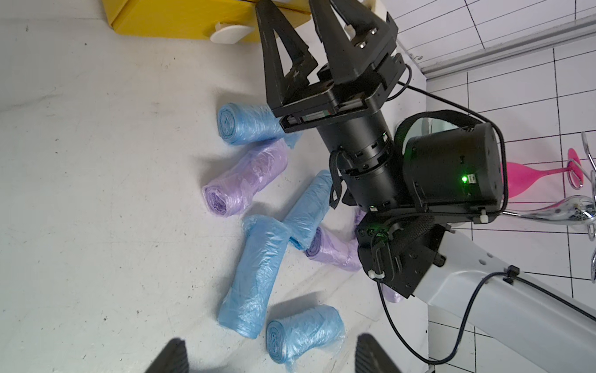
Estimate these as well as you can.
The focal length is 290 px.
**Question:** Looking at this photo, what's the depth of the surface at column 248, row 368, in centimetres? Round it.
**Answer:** Approximately 32 cm

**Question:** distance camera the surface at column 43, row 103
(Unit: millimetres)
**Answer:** Approximately 182 mm

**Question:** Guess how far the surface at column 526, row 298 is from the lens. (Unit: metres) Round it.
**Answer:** Approximately 0.27 m

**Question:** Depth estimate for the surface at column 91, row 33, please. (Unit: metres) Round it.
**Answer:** Approximately 0.21 m

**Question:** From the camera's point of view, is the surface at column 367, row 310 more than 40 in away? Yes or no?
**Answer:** No

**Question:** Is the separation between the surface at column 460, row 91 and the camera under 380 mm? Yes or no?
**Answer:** No

